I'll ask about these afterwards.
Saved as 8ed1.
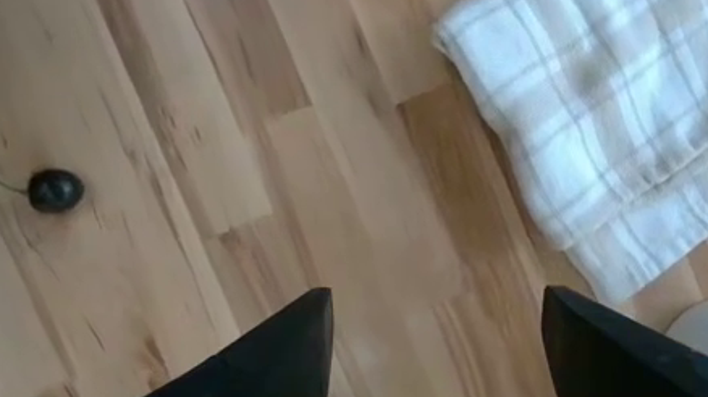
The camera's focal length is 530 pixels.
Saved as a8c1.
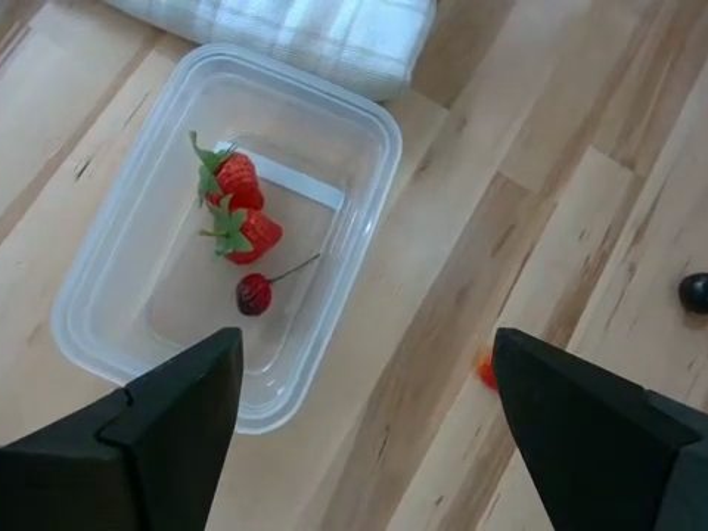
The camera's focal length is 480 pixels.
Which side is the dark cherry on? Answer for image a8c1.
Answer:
Right.
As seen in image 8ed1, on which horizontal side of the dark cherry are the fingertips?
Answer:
Right.
